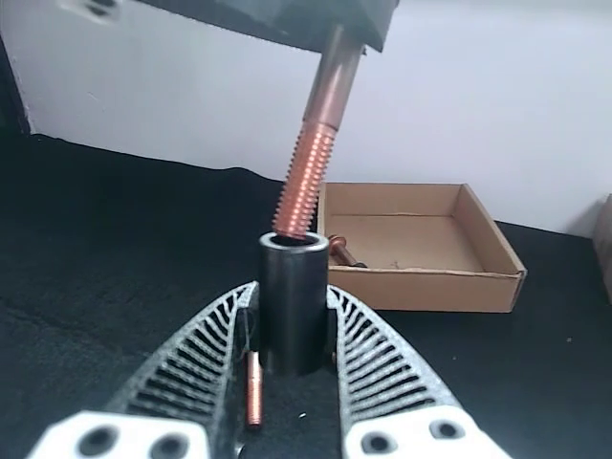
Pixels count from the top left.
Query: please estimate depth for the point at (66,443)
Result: 0.070 m.
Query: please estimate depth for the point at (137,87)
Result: 0.549 m.
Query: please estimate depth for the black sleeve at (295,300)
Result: 0.116 m.
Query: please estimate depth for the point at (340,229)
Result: 0.439 m.
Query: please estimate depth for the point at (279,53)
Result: 0.463 m.
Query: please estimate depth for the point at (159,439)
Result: 0.073 m.
